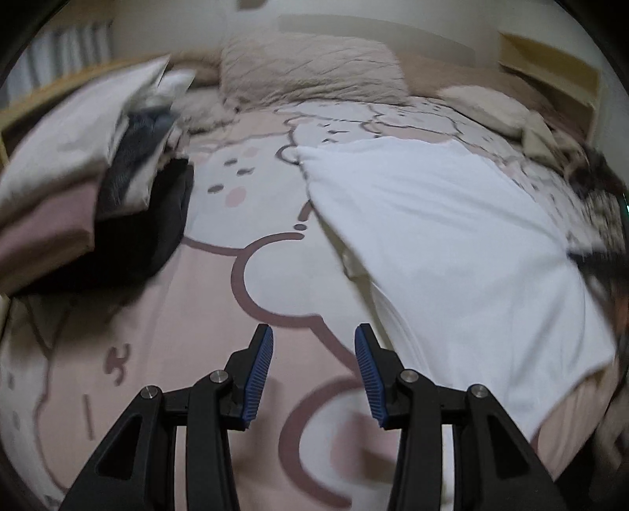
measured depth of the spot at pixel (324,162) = 13.8 inches
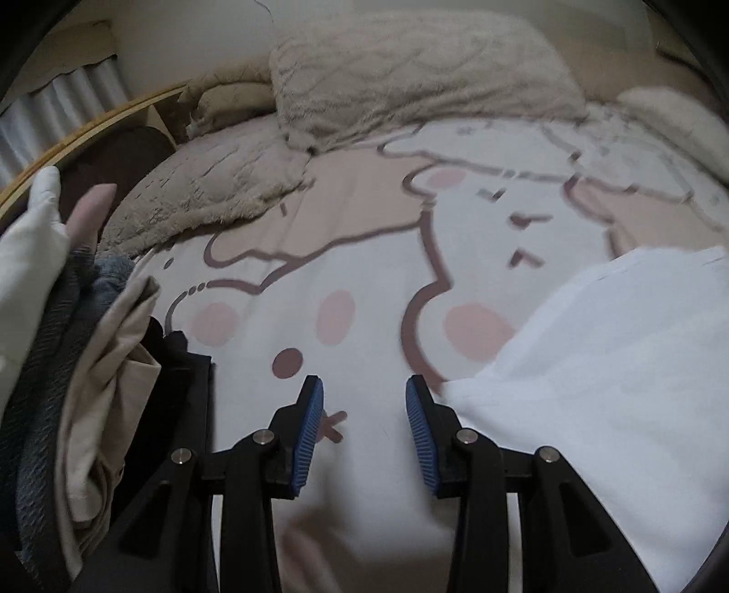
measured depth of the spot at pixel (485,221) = 8.5 inches
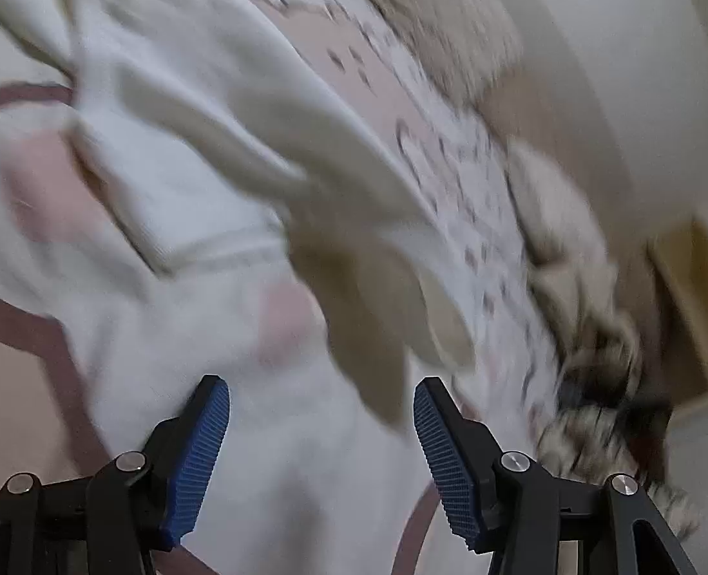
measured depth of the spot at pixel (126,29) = 4.8 inches
